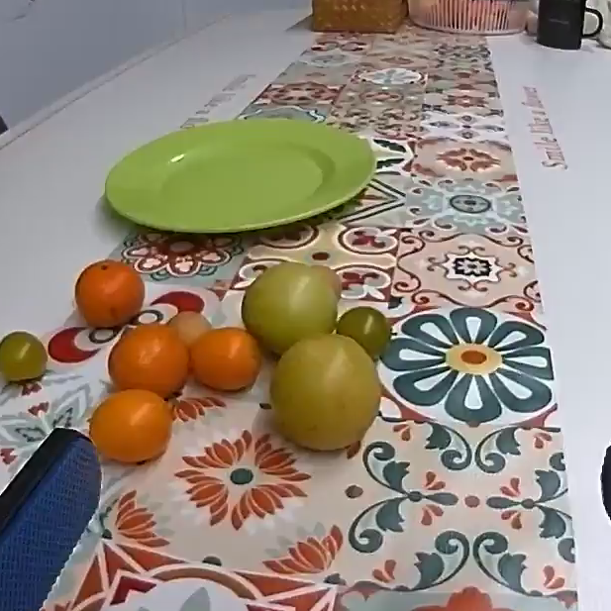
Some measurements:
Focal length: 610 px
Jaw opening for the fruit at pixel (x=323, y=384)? 1.8 inches
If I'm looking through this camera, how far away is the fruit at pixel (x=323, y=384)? 9.7 inches
